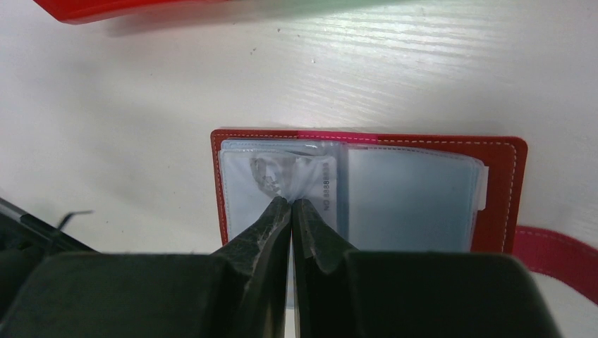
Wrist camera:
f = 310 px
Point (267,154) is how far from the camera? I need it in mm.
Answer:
~168 mm.
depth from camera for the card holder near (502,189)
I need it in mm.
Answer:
~131 mm.
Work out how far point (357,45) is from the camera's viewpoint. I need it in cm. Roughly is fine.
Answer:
~14 cm.
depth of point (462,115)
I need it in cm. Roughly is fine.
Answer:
~13 cm.
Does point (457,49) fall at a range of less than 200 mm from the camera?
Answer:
Yes.
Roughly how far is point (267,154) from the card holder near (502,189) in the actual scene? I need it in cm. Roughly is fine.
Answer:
~11 cm.
